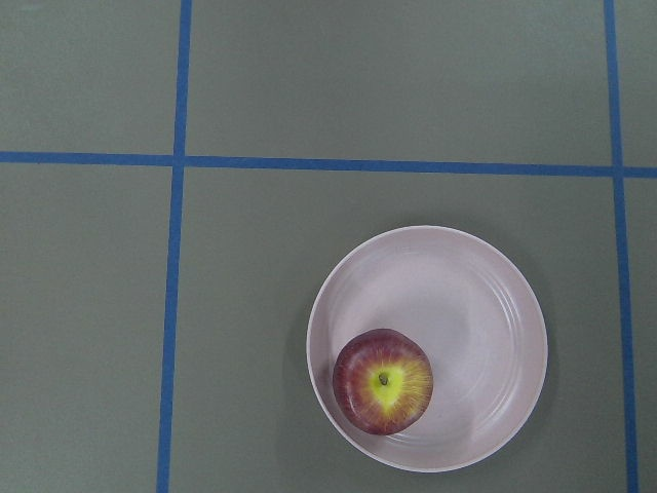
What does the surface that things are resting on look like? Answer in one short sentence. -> It is a flat, plain grey surface marked with a grid of blue lines.
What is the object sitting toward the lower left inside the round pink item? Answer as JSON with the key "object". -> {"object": "apple"}
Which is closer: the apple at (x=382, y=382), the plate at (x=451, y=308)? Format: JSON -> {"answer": "apple"}
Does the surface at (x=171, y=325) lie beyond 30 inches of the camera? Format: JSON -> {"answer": false}
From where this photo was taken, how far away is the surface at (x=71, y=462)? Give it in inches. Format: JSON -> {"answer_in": 15.7}
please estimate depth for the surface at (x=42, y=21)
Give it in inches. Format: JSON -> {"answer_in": 17.3}
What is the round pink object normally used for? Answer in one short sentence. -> It is normally used for holding or serving food.
